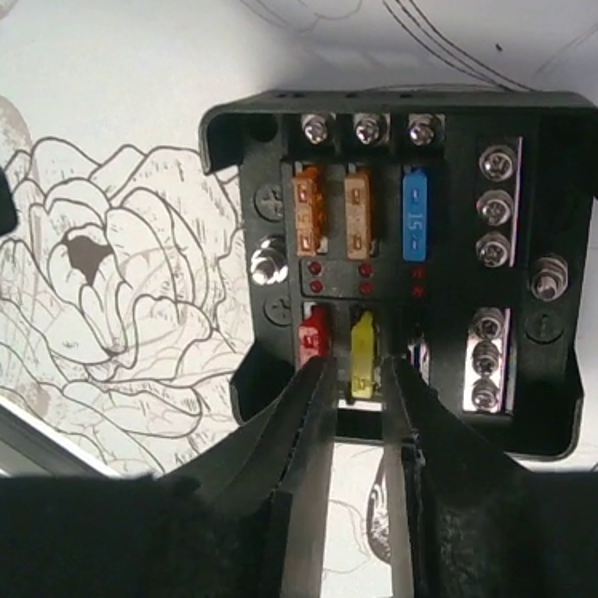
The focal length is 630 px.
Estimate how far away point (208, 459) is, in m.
0.09
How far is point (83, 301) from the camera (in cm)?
20.1
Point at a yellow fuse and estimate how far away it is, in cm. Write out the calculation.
Location: (365, 333)
Edges: (362, 312), (362, 398)
Size in the image = 398 - 312 = 86 px
True size: about 2.2 cm
Distance from the camera = focal length * true size / size in the image = 630 * 2.2 / 86 = 16.1 cm
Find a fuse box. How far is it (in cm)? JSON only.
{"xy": [418, 221], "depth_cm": 13.9}
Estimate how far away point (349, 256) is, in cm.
14.7
